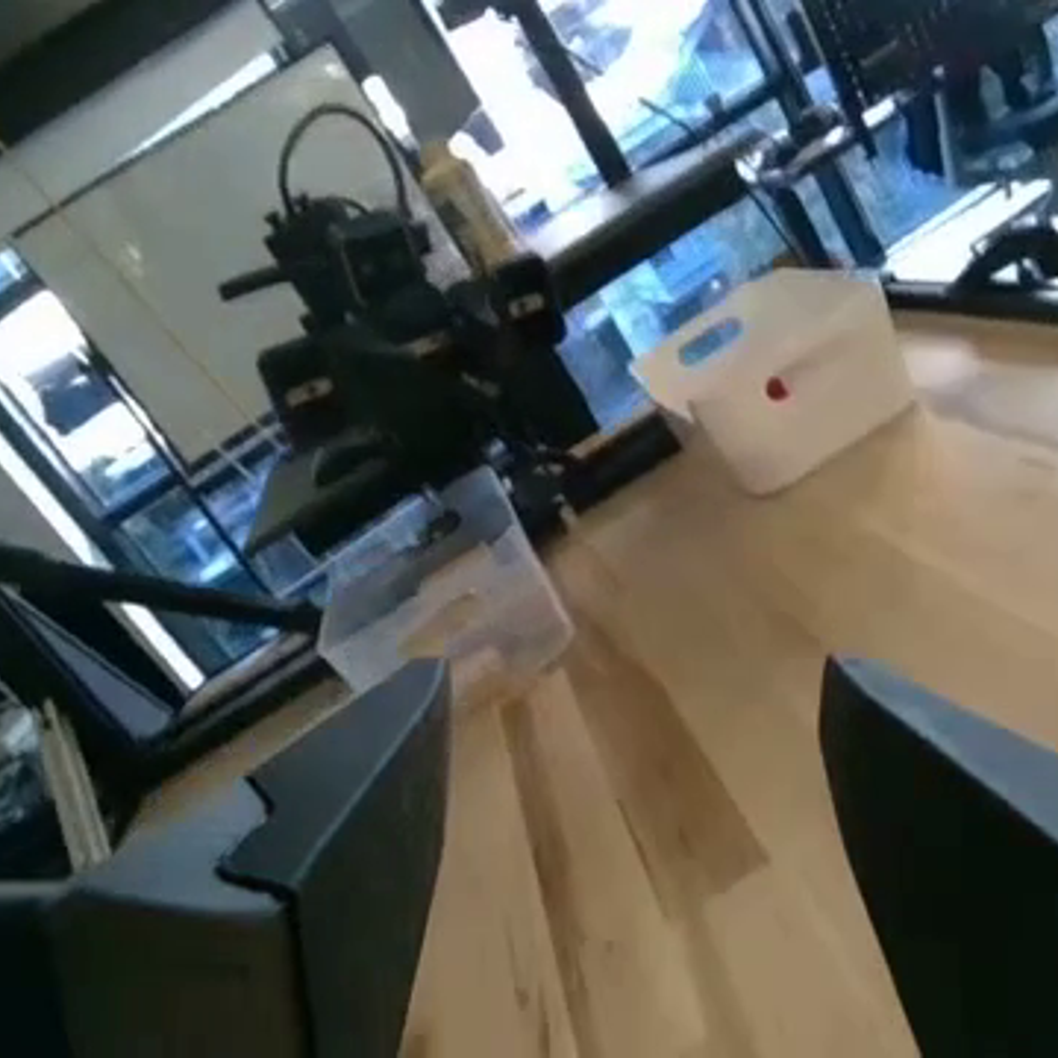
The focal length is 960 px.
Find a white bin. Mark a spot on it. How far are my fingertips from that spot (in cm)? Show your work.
Where the fingertips would meet: at (650, 691), depth ~ 10.9 cm
White bin: at (777, 377), depth ~ 57.2 cm
Forward = object depth - fingertip depth = 57.2 - 10.9 = 46.3 cm
Right of the fingertips ~ 12.1 cm
Down from the fingertips ~ -10.9 cm
Straight-line distance = sqrt(forward**2 + right**2 + down**2) = sqrt(46.3**2 + 12.1**2 + (-10.9)**2) = 49.1 cm
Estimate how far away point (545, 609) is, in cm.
58.3
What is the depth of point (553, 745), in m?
0.49
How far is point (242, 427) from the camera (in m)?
3.24
